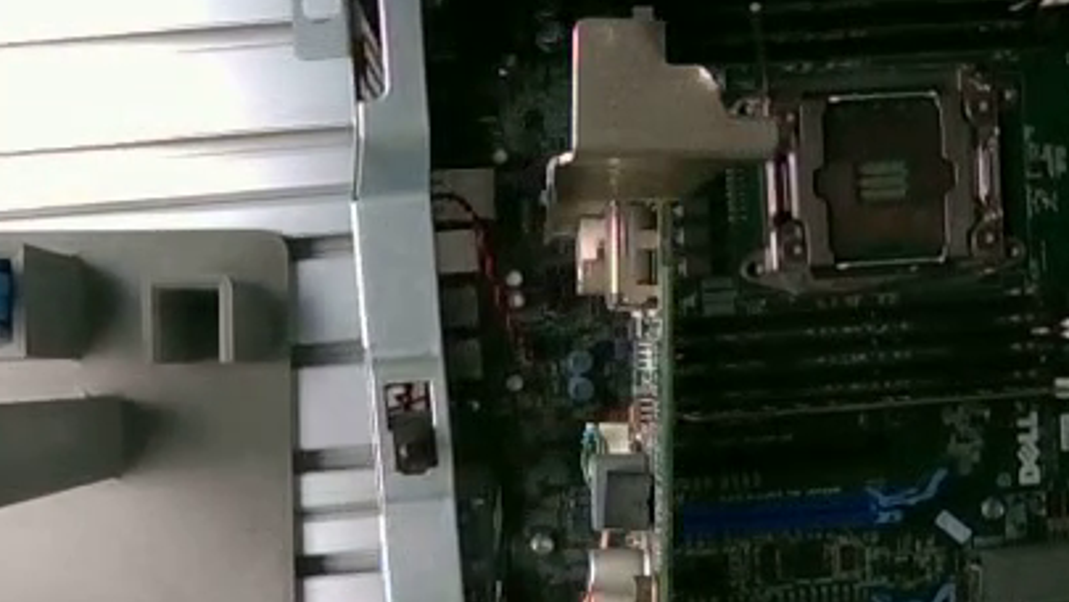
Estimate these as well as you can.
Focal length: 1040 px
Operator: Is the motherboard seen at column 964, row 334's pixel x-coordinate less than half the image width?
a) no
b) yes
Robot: a
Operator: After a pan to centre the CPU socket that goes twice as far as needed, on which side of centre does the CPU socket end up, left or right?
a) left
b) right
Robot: a
